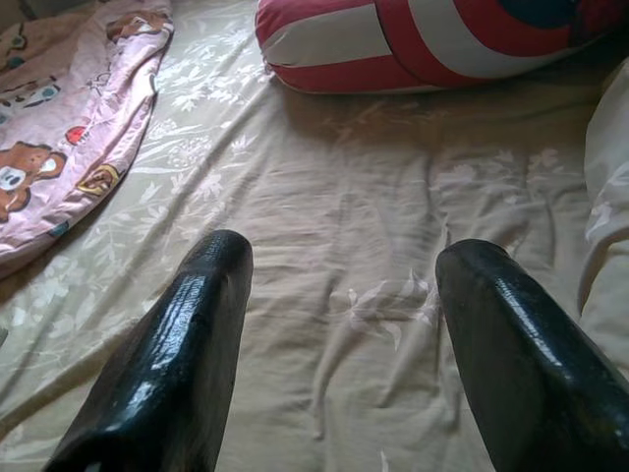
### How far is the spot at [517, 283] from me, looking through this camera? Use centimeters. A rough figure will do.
7 cm

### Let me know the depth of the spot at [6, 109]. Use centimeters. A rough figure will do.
95 cm

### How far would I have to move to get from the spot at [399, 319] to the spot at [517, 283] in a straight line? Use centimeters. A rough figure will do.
40 cm

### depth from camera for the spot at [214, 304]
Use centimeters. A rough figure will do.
7 cm

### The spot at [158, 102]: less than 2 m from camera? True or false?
True

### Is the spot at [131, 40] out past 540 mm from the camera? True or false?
True

